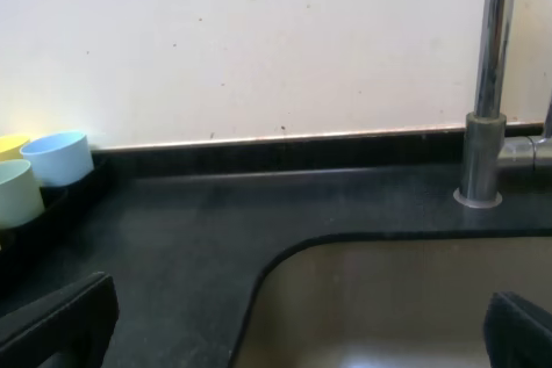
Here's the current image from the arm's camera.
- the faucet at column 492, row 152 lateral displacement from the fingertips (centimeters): right by 15.4
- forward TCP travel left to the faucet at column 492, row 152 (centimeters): 23.2
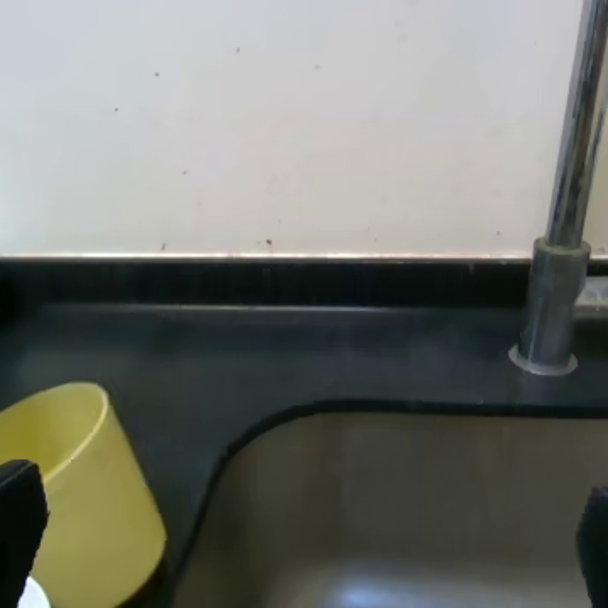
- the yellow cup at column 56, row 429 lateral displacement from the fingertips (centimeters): left by 12.2
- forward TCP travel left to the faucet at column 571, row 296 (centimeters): 23.2
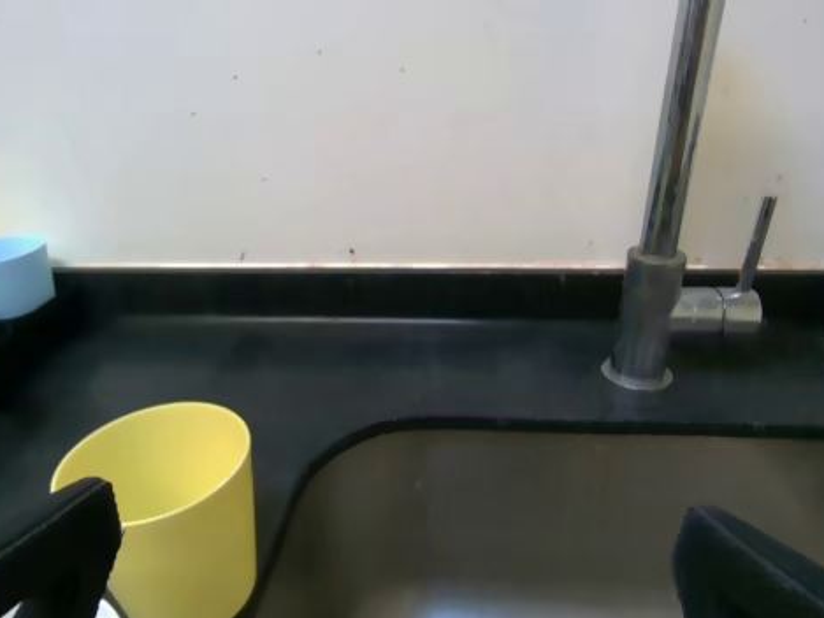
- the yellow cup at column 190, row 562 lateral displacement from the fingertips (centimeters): left by 7.7
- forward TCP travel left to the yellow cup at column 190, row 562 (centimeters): 4.9
